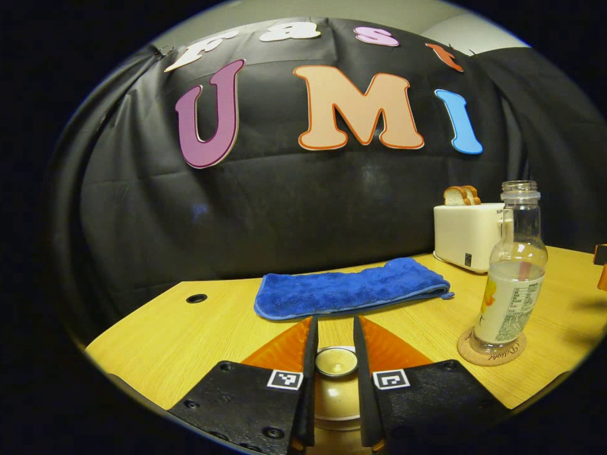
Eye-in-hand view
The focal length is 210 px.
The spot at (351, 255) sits 503 mm from the camera.
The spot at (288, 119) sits 422 mm from the camera.
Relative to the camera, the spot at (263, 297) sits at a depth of 315 mm.
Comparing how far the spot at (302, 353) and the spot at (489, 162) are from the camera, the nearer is the spot at (302, 353).
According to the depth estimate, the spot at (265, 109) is 417 mm from the camera.
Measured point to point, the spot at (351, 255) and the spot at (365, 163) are 264 mm apart.
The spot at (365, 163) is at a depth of 442 mm.
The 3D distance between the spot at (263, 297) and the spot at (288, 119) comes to 440 mm.
